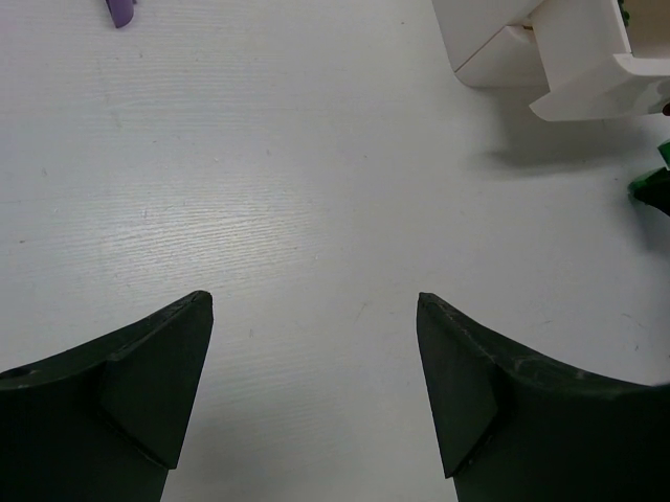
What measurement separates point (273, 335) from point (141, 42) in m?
0.26

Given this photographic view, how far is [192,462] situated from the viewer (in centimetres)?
29.4

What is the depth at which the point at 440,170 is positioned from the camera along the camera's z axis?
0.40 m

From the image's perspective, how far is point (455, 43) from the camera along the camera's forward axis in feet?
1.37

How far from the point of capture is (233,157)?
0.34m

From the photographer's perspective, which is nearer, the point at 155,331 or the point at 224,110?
the point at 155,331

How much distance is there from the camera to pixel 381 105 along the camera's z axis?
394 millimetres

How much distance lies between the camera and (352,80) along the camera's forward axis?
389mm

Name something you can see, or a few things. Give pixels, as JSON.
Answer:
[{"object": "purple lego", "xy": [120, 12]}]

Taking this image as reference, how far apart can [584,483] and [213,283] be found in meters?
0.29

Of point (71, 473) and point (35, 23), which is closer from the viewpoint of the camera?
point (71, 473)

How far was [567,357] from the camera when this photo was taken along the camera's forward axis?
41.7 cm

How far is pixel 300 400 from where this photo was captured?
325 millimetres

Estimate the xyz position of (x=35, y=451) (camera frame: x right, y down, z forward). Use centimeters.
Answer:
(-4.5, 3.0, 6.2)

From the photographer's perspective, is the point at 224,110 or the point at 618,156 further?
the point at 618,156

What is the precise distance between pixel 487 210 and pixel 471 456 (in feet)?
1.18

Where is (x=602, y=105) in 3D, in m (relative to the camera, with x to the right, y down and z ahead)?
(0.230, -0.125, 0.339)

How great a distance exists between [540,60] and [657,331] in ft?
1.09
